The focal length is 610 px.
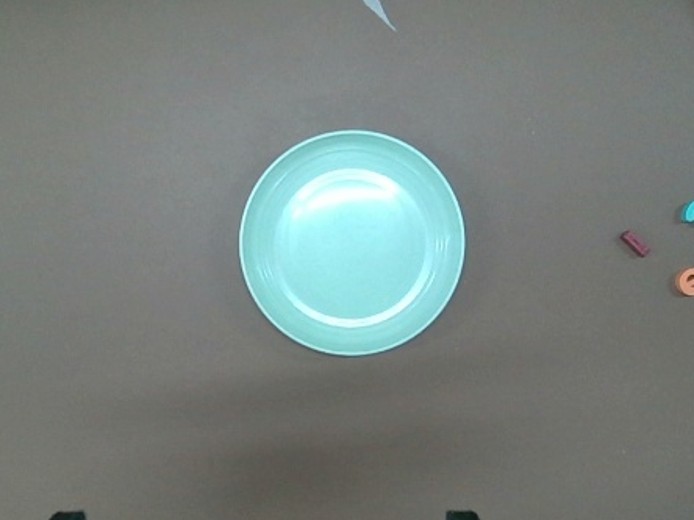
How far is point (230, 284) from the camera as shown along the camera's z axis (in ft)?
1.817

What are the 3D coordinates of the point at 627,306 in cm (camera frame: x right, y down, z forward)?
(25.9, 4.4, 57.5)

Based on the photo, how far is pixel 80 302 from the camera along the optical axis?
54.6cm

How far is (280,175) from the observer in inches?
21.15

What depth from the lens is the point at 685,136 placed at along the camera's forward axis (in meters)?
0.575

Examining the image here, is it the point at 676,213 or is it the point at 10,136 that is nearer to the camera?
the point at 10,136

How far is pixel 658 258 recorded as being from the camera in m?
0.576

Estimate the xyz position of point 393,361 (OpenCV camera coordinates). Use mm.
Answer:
(42, 95, 563)

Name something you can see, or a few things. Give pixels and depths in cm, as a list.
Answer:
- green plate (352, 242): 55.3 cm

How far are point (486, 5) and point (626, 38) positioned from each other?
0.129 metres

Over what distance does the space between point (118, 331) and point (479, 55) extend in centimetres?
41.5

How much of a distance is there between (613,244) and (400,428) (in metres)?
0.259

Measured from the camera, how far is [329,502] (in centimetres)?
56.2

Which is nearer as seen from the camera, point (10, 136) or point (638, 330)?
point (10, 136)

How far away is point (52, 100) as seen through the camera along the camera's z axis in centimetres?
54.2

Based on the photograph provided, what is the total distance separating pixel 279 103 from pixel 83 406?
336mm

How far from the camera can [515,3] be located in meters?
0.564
